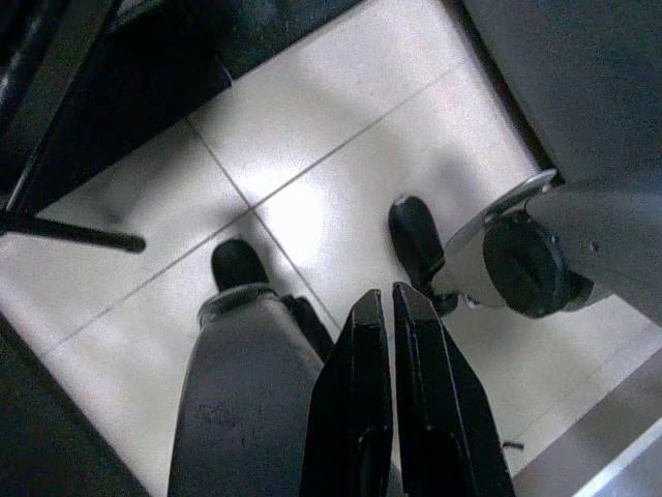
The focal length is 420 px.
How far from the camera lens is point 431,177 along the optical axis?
25.61 inches

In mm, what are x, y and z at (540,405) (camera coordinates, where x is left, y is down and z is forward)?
(-355, 273, 720)

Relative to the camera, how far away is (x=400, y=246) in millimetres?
629

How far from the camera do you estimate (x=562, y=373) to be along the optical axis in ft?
2.376

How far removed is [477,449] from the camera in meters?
0.066

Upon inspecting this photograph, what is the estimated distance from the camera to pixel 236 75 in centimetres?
58.1

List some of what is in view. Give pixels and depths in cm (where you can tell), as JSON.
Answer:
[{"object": "round black joint cap", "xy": [527, 265], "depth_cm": 29.8}, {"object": "silver-grey leg shell", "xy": [243, 393]}]

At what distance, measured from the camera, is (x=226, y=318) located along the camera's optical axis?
0.247 m

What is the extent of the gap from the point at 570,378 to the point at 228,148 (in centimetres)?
68.7

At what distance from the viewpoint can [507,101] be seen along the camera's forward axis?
0.664m

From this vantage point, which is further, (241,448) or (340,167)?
(340,167)

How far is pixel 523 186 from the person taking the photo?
13.29 inches

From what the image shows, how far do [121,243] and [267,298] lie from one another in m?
0.343

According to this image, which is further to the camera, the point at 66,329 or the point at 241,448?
the point at 66,329

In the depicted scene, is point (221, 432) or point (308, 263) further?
point (308, 263)

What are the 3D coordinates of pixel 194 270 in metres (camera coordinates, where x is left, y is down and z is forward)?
(0.199, 0.034, 0.595)

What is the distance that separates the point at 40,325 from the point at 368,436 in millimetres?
642

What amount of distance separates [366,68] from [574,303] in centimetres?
46.2
